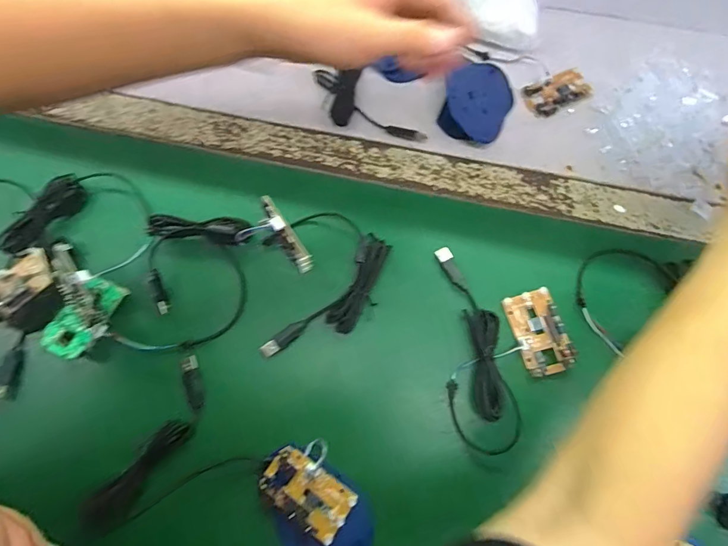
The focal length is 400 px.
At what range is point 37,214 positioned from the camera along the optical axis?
0.43 metres

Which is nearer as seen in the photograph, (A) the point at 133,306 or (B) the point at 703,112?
(A) the point at 133,306

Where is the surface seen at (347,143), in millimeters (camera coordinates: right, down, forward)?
(-18, -148, 456)

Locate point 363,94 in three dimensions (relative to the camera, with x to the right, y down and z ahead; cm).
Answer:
(-0.1, -21.1, 47.4)

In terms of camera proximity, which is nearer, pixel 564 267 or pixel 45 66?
pixel 45 66

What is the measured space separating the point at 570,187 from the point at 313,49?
31.0cm

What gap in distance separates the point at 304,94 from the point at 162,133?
0.17m

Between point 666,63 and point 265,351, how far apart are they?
570mm

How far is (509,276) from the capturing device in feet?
1.32

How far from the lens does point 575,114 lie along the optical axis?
0.46 metres

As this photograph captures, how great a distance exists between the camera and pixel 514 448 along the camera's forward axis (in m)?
0.36

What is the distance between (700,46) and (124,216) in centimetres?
71.6

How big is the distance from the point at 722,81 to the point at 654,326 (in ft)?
1.30

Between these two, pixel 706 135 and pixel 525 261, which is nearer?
pixel 525 261

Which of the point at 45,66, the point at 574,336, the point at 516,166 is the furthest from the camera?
the point at 516,166

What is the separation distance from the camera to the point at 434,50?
28.0 centimetres

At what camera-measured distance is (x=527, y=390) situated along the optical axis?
0.38 m

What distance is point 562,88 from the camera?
0.47 meters

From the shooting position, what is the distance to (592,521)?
0.21 m

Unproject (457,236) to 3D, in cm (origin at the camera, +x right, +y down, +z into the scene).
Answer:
(9.8, -3.8, 41.8)

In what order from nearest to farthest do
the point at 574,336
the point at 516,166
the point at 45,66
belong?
the point at 45,66 → the point at 574,336 → the point at 516,166

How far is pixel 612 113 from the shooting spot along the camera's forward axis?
0.46 m

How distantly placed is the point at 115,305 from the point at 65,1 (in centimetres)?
26.4
